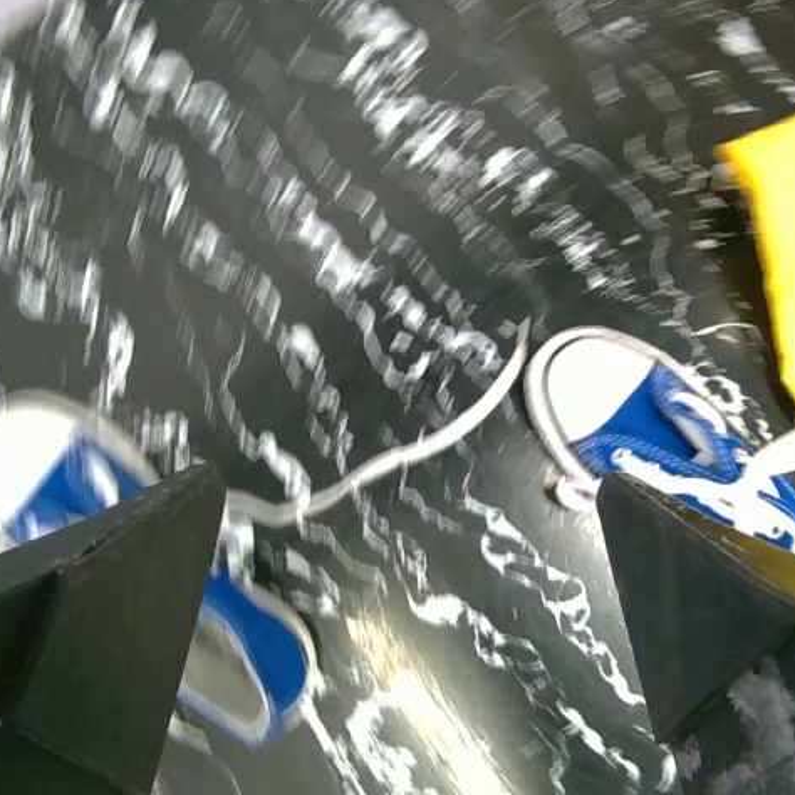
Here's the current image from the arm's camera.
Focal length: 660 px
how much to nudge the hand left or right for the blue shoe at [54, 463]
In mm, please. 220 mm to the left
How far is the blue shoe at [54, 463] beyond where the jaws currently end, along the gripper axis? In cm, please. 14.1 cm
